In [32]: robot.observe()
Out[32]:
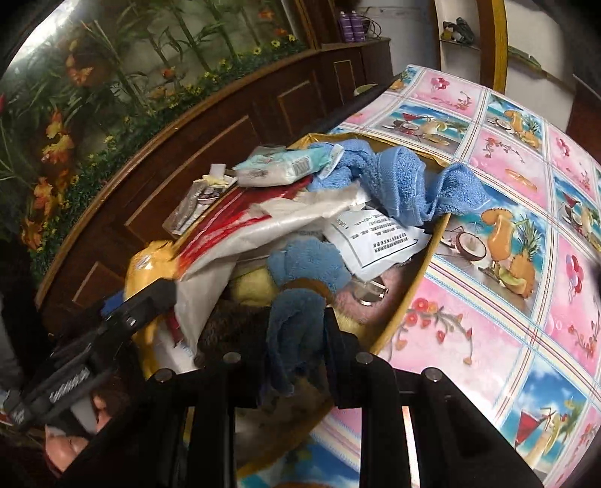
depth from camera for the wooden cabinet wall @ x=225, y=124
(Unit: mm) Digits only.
791

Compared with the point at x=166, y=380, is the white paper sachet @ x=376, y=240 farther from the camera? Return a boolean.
true

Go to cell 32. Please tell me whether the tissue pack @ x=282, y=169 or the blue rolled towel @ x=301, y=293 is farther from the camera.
tissue pack

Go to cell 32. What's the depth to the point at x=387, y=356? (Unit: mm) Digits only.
142

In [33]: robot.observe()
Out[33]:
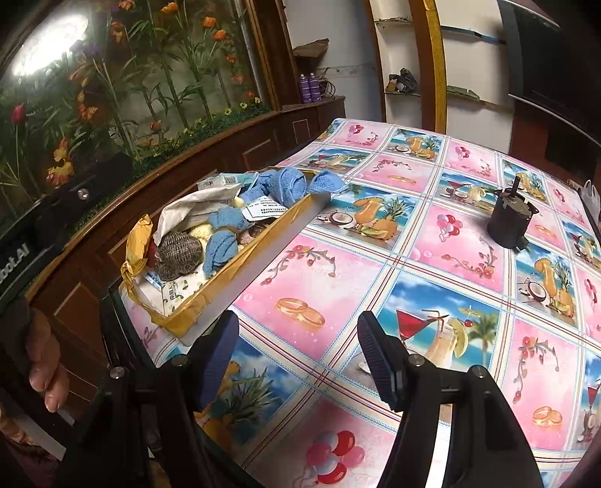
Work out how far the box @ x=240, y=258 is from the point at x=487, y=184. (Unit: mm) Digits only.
452

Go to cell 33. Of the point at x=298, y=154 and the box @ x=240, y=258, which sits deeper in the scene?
point at x=298, y=154

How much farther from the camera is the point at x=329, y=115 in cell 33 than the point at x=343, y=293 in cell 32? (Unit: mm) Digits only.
1263

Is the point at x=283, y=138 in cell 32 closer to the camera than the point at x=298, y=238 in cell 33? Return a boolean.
false

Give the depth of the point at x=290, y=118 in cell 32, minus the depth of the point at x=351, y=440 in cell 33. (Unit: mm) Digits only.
878

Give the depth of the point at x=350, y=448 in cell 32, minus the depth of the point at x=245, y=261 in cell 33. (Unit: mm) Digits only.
-115

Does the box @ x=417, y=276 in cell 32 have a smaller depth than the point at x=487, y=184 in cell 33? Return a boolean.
true

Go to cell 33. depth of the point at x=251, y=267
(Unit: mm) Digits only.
241

